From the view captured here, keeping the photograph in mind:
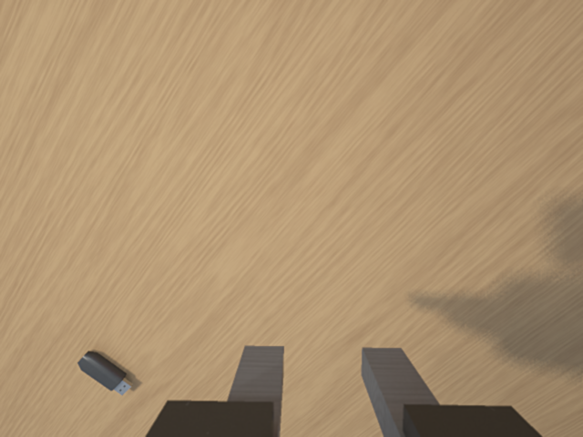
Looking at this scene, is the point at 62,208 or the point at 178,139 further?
the point at 62,208

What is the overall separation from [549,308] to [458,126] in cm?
13.8

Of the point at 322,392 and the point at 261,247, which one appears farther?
the point at 322,392

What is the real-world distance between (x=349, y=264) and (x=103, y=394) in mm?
238

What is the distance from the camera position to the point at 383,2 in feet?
0.539

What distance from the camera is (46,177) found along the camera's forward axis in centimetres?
21.3

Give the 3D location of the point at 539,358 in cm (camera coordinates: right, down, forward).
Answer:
(17.3, 9.7, 22.6)

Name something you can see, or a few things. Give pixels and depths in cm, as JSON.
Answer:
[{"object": "plug", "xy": [105, 372], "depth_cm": 25.3}]

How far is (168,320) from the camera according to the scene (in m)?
0.243

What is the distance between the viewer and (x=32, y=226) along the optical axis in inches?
8.89

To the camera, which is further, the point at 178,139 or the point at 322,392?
the point at 322,392

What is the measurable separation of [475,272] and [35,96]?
29.4 cm

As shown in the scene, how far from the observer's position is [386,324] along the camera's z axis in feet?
0.746

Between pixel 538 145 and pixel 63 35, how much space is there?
27.3 centimetres

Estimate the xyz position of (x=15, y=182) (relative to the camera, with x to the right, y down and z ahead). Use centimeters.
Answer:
(-18.4, -2.4, 21.6)

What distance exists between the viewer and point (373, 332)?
0.757 ft

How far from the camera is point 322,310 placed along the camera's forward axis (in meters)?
0.228

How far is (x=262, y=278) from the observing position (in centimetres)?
22.4
